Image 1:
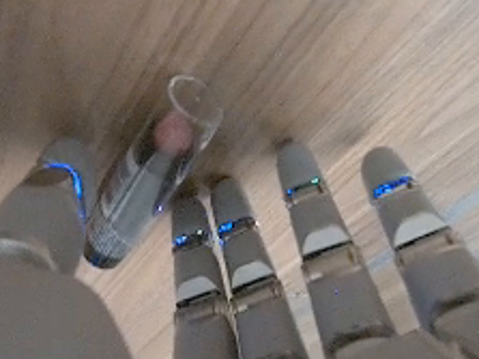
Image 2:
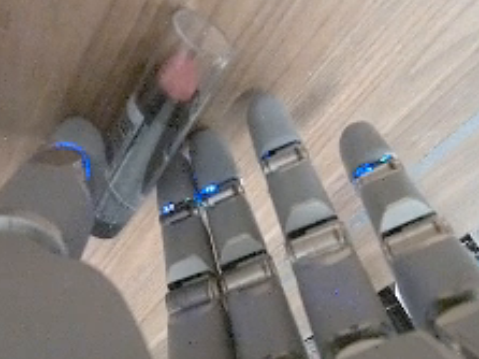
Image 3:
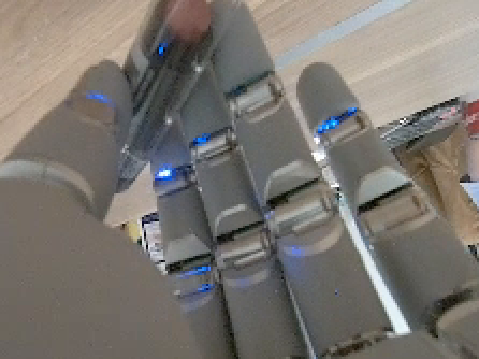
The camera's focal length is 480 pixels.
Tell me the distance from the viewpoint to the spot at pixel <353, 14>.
12.5 in
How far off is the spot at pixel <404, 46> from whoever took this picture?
15.1 in
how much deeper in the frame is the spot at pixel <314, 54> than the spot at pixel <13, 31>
4.9 in
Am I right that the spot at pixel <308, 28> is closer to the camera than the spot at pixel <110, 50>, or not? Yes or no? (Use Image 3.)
no
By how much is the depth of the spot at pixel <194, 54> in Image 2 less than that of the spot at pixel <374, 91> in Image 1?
2.6 in
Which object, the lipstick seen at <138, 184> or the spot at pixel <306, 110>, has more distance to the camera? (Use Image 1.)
the spot at pixel <306, 110>
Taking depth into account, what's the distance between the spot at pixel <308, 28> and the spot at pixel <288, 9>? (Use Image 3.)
1.2 in
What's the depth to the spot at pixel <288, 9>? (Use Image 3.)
11.4 in
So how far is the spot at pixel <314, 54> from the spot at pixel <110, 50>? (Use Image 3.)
5.8 in
